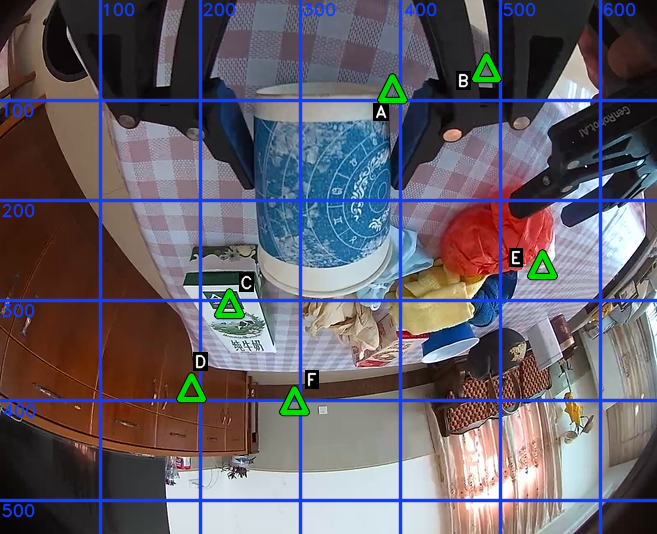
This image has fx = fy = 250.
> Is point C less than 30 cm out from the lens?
yes
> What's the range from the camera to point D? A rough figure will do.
Point D sits about 110 cm away.
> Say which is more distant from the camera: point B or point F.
Point F, I'd say.
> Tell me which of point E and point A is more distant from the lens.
The more distant is point E.
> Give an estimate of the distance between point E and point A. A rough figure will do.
20 cm or so.
